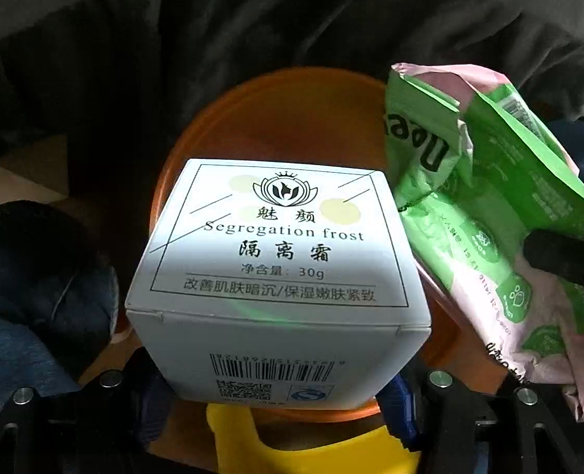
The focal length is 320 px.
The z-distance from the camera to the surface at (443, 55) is 20 centimeters.
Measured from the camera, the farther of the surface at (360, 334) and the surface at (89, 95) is the surface at (89, 95).
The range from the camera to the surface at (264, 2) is 13 centimeters.
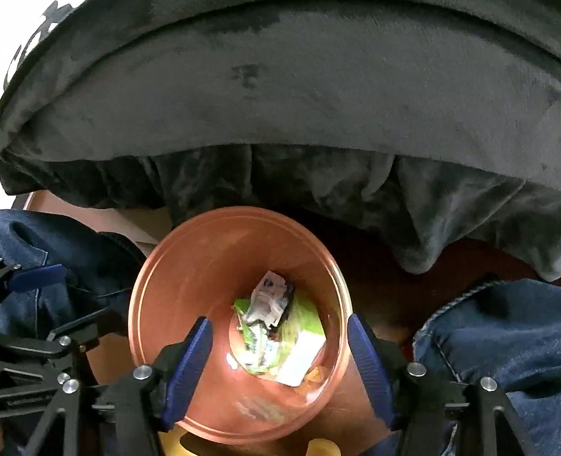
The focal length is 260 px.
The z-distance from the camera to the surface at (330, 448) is 34 centimeters.
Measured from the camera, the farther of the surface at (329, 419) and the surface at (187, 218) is the surface at (329, 419).
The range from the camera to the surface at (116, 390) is 6 centimeters.
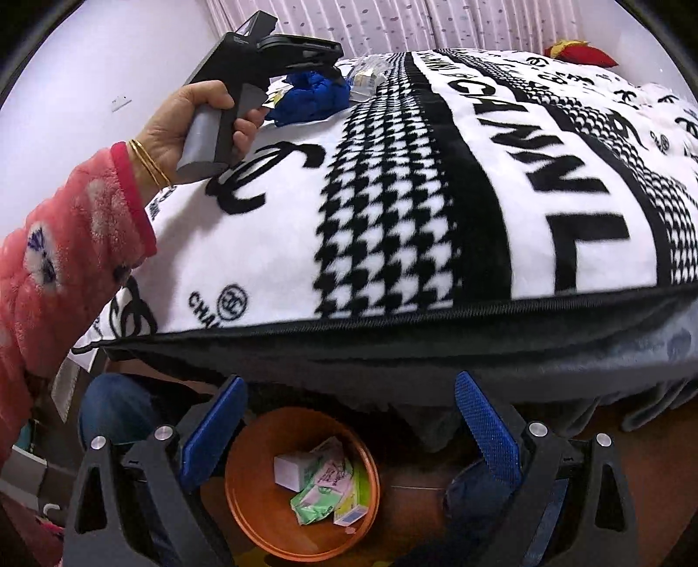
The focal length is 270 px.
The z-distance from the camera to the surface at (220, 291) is 17 centimeters.
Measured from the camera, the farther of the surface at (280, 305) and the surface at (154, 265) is the surface at (154, 265).
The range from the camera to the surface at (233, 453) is 34 centimeters.
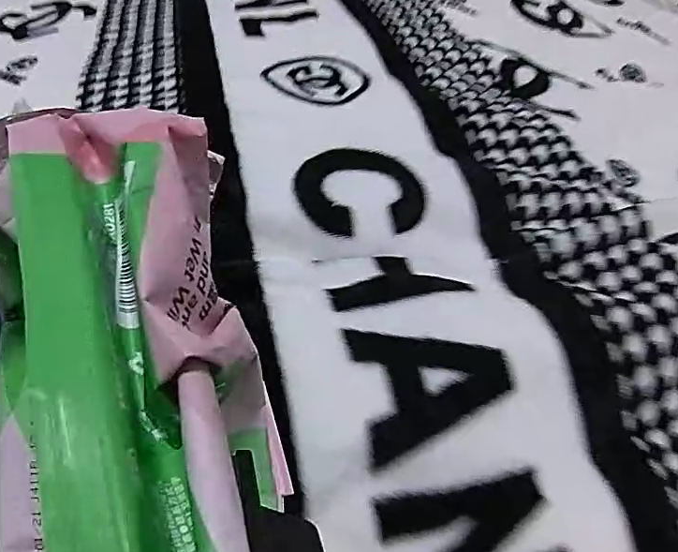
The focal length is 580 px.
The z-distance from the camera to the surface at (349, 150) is 33 centimeters.
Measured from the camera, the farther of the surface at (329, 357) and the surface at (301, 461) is the surface at (329, 357).
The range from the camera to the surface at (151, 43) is 42 centimeters.
